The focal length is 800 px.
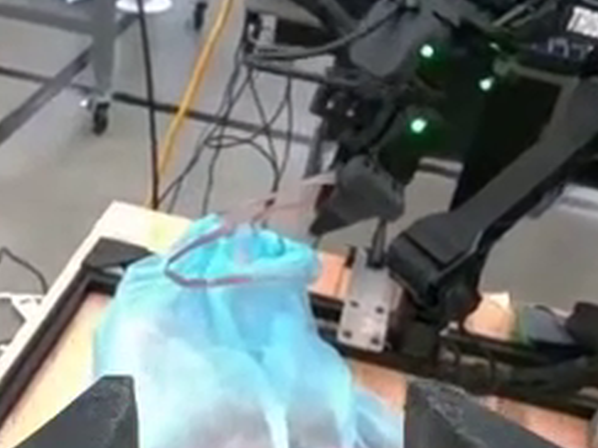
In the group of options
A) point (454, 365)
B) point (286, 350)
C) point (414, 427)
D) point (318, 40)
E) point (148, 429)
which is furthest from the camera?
point (318, 40)

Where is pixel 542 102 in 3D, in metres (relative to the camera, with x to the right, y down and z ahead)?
(0.249, -0.124, 0.864)

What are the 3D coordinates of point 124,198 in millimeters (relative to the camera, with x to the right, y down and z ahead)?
(-547, -79, 2462)

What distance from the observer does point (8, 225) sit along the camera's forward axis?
224.1 centimetres

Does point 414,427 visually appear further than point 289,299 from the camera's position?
No

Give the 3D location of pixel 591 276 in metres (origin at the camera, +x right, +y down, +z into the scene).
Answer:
(0.891, 0.168, 2.543)

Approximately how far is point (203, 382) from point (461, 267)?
27.8 cm

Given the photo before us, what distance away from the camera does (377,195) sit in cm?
65.8

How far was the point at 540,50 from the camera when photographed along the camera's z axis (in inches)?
28.44

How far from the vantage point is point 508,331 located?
3.013ft

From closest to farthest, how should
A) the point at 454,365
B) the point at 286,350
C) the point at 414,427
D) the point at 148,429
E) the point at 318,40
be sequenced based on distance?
the point at 414,427 → the point at 148,429 → the point at 286,350 → the point at 454,365 → the point at 318,40

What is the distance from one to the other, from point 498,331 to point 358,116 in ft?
1.18

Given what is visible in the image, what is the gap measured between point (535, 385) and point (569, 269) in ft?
5.95

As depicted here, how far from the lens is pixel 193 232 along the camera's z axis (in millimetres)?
817

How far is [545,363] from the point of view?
2.858 feet

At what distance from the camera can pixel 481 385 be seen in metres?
0.86

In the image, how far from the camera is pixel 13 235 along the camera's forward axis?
2.21m

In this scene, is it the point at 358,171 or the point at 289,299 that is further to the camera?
the point at 289,299

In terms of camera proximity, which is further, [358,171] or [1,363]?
[1,363]

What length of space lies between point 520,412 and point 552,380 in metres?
0.05

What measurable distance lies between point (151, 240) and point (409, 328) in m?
0.33

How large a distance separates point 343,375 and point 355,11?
563 millimetres

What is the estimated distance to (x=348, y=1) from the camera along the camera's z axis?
3.535 feet
